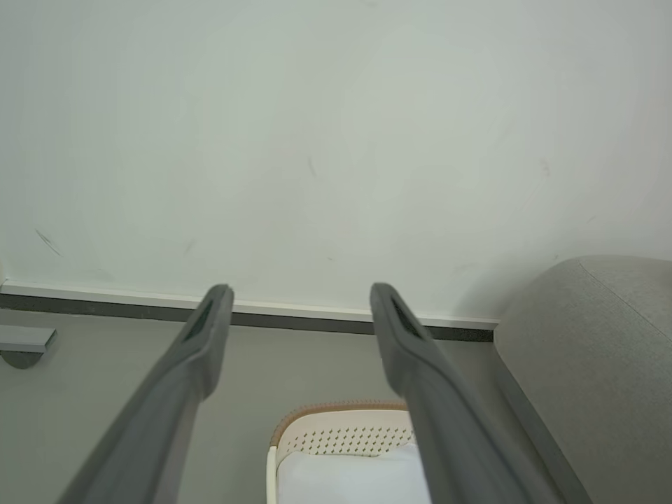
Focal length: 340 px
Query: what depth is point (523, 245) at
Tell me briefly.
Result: The camera sees point (523, 245) at a depth of 766 mm.
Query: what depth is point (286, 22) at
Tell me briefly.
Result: The camera sees point (286, 22) at a depth of 486 mm.
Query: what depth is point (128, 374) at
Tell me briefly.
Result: The camera sees point (128, 374) at a depth of 589 mm.
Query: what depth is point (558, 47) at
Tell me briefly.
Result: The camera sees point (558, 47) at a depth of 568 mm.
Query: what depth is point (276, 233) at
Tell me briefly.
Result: The camera sees point (276, 233) at a depth of 657 mm.
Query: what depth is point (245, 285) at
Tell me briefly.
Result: The camera sees point (245, 285) at a depth of 710 mm.
